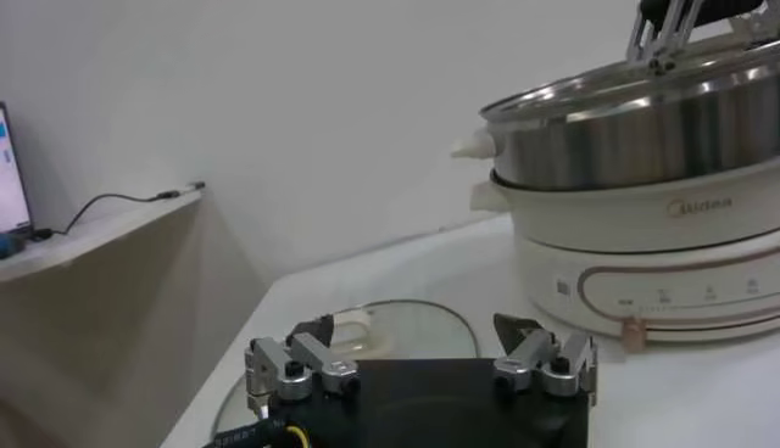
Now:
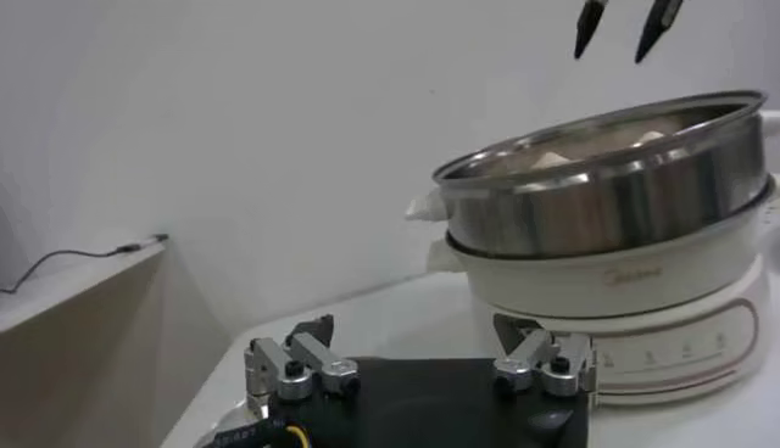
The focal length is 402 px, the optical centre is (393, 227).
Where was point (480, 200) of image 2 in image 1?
[531, 131]
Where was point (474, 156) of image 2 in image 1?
[524, 96]
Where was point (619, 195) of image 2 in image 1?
[685, 119]
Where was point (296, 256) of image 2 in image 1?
[329, 205]
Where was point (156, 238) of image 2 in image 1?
[194, 185]
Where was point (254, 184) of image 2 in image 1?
[287, 132]
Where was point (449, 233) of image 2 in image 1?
[494, 171]
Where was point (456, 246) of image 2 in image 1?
[501, 183]
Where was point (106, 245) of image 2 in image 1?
[148, 189]
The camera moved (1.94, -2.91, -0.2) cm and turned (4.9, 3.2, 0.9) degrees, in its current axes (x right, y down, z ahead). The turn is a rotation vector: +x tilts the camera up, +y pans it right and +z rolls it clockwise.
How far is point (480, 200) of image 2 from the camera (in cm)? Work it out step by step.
In image 1: (531, 131)
Lens distortion: small
Corrected for the turn = (531, 131) rotated by (-4.9, -3.2, -0.9) degrees = (503, 166)
Shift in y = 166 - 200 = -34 px
Pixels from centre = 166 - 227 = -61 px
Depth = (focal length · move down - pixels from centre · move ahead) / shift = (402 · (-2.91) - (-61) · (-0.2)) / (-34) = (-1169.82 - 12.2) / (-34) = -1182.02 / (-34) = 34.8 cm
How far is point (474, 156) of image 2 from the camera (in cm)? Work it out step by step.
In image 1: (524, 96)
Lens distortion: small
Corrected for the turn = (524, 96) rotated by (-4.9, -3.2, -0.9) degrees = (495, 133)
Shift in y = 133 - 156 = -23 px
Pixels from centre = 133 - 227 = -94 px
Depth = (focal length · move down - pixels from centre · move ahead) / shift = (402 · (-2.91) - (-94) · (-0.2)) / (-23) = (-1169.82 - 18.8) / (-23) = -1188.62 / (-23) = 51.7 cm
